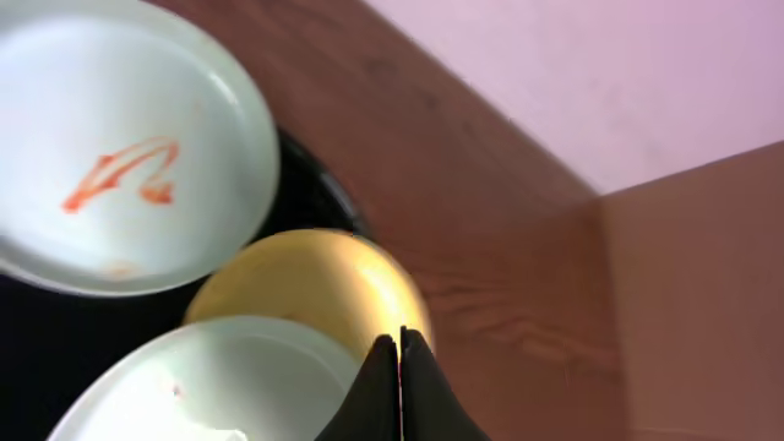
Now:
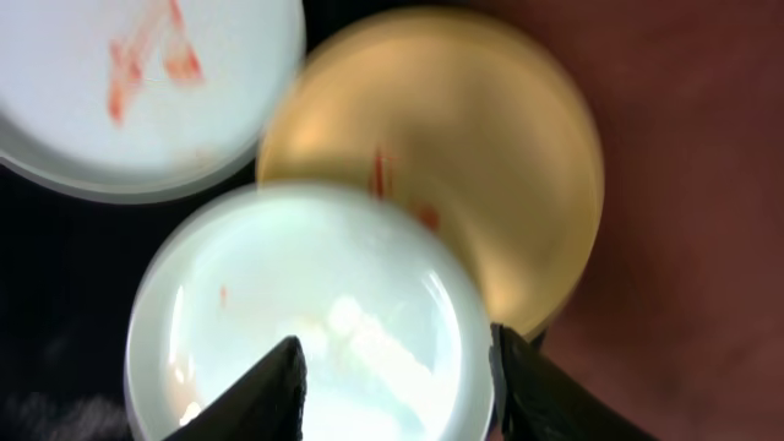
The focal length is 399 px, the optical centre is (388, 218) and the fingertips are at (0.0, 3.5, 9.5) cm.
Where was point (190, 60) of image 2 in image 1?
[165, 194]
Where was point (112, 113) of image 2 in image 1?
[68, 207]
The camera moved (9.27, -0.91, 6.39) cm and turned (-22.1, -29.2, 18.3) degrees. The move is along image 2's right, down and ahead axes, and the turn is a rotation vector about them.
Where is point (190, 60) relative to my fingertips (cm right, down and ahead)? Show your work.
In image 1: (165, 194)
Lens distortion: small
With the camera's turn undone = (165, 194) rotated by (22.1, 29.2, -18.3) degrees = (360, 80)
Disparity in x = 360 - 190 = 170 px
Pixels from centre = 360 - 388 = -28 px
Depth = (focal length × move right - pixels from centre × move ahead) / disparity = (399 × 9.27 - (-28) × 6.39) / 170 = (3698.73 - (-178.92)) / 170 = 3877.65 / 170 = 22.8 cm
Right of the camera = (x - centre x) × depth / focal length = (190 - 388) × 22.8 / 399 = -11.3 cm
Down from the camera = (y - centre y) × depth / focal length = (60 - 218) × 22.8 / 399 = -9.0 cm
From the fingertips = (right, down, depth) - fingertips = (-11.3, -9.0, 22.8) - (0.0, 3.5, 9.5) = (-11.3, -12.5, 13.3) cm
Between the fingers? no
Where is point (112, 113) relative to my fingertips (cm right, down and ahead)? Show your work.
In image 1: (68, 207)
Lens distortion: small
With the camera's turn undone = (68, 207) rotated by (22.1, 29.2, -18.3) degrees = (301, 121)
Disparity in x = 301 - 112 = 189 px
Pixels from centre = 301 - 388 = -87 px
Depth = (focal length × move right - pixels from centre × move ahead) / disparity = (399 × 9.27 - (-87) × 6.39) / 189 = (3698.73 - (-555.93)) / 189 = 4254.66 / 189 = 22.5 cm
Right of the camera ≈ -15.8 cm
Down from the camera ≈ -6.0 cm
From the fingertips = (right, down, depth) - fingertips = (-15.8, -6.0, 22.5) - (0.0, 3.5, 9.5) = (-15.8, -9.5, 13.0) cm
Between the fingers? no
